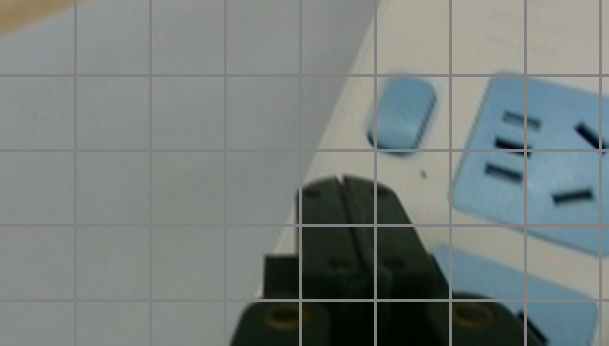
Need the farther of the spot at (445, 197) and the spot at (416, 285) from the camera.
the spot at (445, 197)
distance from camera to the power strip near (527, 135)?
Maybe 120 millimetres.
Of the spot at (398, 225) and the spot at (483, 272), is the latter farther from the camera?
Yes
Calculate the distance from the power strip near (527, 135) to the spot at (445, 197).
roughly 22 millimetres
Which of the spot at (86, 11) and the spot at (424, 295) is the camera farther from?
The spot at (86, 11).
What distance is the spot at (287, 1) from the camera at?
180 millimetres or so.
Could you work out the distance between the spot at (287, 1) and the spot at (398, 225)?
Around 115 millimetres.
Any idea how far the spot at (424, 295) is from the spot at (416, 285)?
approx 2 millimetres
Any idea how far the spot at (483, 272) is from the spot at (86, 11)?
Approximately 161 millimetres.
